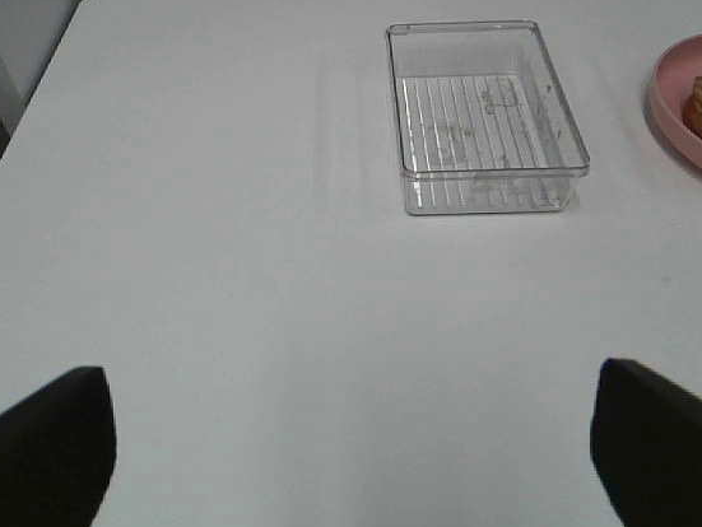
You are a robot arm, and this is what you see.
Prompt: Distance of pixel (508, 467) from the lens?
Response: 0.354 metres

Prompt: Give a pixel on the tray, and its distance along the optical axis in meters.
Response: (559, 106), 0.485 metres

Prompt: How far away from the viewer does pixel (108, 75) sit?
Response: 0.580 metres

